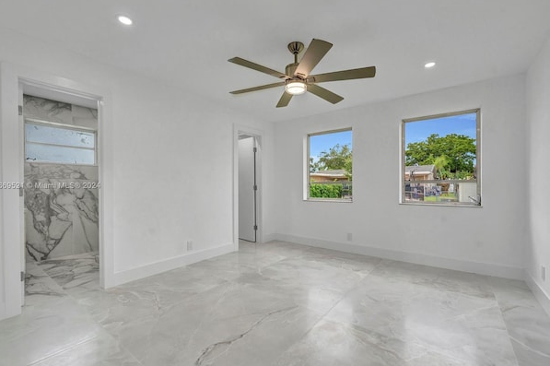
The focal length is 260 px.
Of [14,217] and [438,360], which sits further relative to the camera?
[14,217]

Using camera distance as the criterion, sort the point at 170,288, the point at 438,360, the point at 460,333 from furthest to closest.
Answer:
the point at 170,288
the point at 460,333
the point at 438,360

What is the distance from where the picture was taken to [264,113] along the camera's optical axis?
5110 millimetres

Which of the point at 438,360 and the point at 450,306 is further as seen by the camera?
the point at 450,306

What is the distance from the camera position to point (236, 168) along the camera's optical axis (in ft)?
15.7

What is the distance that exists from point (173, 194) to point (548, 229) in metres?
4.42

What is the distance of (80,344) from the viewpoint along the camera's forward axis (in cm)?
201

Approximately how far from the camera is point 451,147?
3.89m

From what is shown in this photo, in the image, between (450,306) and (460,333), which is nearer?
(460,333)

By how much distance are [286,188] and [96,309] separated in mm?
3900

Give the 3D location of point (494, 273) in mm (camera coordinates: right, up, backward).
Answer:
(2969, -1224, -3441)

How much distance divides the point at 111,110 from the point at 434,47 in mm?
3718

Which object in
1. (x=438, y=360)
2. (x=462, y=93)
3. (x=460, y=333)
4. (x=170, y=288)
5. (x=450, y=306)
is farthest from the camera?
(x=462, y=93)

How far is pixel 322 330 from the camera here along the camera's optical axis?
2.18 metres

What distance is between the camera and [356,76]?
2.31m

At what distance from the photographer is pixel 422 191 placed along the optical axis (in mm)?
4125

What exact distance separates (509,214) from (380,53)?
275 centimetres

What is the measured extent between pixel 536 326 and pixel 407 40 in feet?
9.37

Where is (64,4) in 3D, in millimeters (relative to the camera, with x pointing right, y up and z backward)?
(-1694, 1435, -2103)

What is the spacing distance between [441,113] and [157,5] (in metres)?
3.93

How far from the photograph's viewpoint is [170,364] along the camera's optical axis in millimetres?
1778

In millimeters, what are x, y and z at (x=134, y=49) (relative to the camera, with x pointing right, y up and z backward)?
(-1494, 1425, -2783)

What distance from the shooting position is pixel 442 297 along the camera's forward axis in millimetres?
2804
